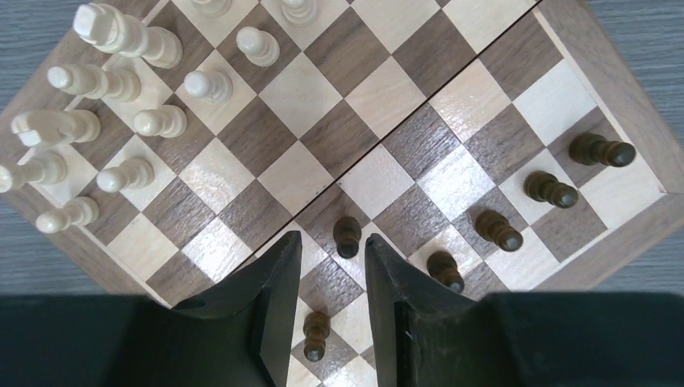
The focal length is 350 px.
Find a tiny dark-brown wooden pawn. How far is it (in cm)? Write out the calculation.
Position in the image: (544, 189)
Edge pixels: (527, 179), (575, 203)
Span in pixels = sqrt((575 - 527)**2 + (203 - 179)**2) = 54 px
Actual span ~ 2.6 cm
Distance from the camera = focal length * actual span / span in pixels = 350 * 2.6 / 54 = 16.9 cm
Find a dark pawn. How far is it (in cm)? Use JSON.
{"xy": [592, 149], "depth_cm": 16.3}
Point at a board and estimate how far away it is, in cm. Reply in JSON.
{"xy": [409, 108], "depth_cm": 17.3}
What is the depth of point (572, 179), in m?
0.180
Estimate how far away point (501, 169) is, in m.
0.179
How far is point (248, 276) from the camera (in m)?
0.094
